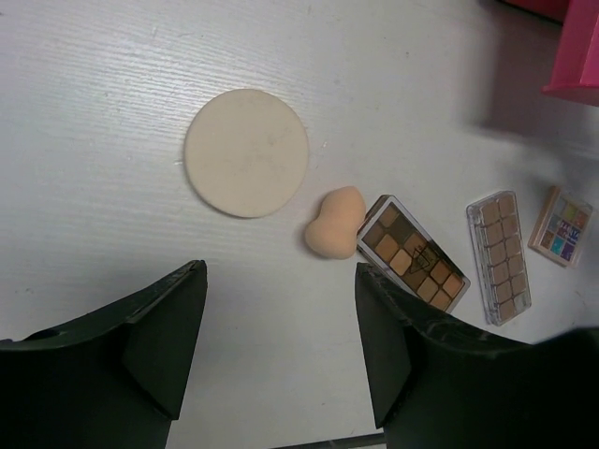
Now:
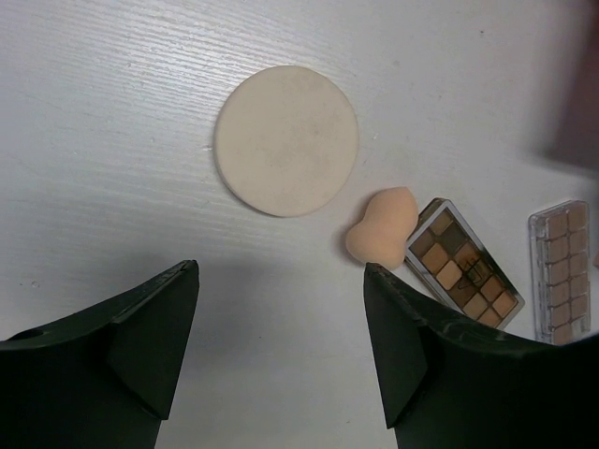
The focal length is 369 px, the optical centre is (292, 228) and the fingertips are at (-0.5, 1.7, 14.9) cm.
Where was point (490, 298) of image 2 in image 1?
[440, 281]
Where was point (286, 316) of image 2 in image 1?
[258, 307]
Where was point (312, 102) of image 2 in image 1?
[266, 118]
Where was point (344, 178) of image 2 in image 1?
[299, 181]
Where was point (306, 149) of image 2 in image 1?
[264, 158]
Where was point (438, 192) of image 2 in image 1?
[384, 189]
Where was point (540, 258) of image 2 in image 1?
[479, 243]
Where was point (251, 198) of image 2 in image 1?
[220, 204]
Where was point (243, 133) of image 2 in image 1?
[209, 148]
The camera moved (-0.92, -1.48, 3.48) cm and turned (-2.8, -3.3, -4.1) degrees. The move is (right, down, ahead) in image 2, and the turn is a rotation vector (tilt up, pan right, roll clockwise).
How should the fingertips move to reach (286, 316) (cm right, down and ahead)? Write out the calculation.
Same point in image 1: (258, 307)
Lens distortion: small
Corrected for the turn = (258, 307) rotated by (2.8, 3.3, 4.1) degrees = (275, 286)
Disparity in y = 286 − 316 = -30 px
Pixels from centre = 286 − 228 = 58 px
Depth = (focal length × move down − pixels from centre × move ahead) ÷ disparity = (369 × (-1.48) − 58 × 3.48) ÷ (-30) = (-546.12 − 201.84) ÷ (-30) = -747.96 ÷ (-30) = 24.9 cm
Right of the camera = (x − centre x) × depth ÷ focal length = (286 − 292) × 24.9 ÷ 369 = -0.4 cm
Down from the camera = (y − centre y) × depth ÷ focal length = (316 − 228) × 24.9 ÷ 369 = 5.9 cm
From the fingertips = (right, down, depth) − fingertips = (-0.4, 5.9, 24.9) − (-0.5, 1.7, 14.9) = (0.1, 4.2, 10.0) cm
Between the fingers? no
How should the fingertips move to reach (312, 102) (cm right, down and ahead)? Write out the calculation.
Same point in image 1: (266, 118)
Lens distortion: small
Corrected for the turn = (266, 118) rotated by (2.8, 3.3, 4.1) degrees = (296, 97)
Disparity in x = 296 − 312 = -16 px
Pixels from centre = 296 − 292 = 4 px
Depth = (focal length × move right − pixels from centre × move ahead) ÷ disparity = (369 × (-0.92) − 4 × 3.48) ÷ (-16) = (-339.48 − 13.92) ÷ (-16) = -353.4 ÷ (-16) = 22.1 cm
Right of the camera = (x − centre x) × depth ÷ focal length = (312 − 292) × 22.1 ÷ 369 = 1.2 cm
Down from the camera = (y − centre y) × depth ÷ focal length = (102 − 228) × 22.1 ÷ 369 = -7.5 cm
From the fingertips = (right, down, depth) − fingertips = (1.2, -7.5, 22.1) − (-0.5, 1.7, 14.9) = (1.7, -9.2, 7.2) cm
Between the fingers? no
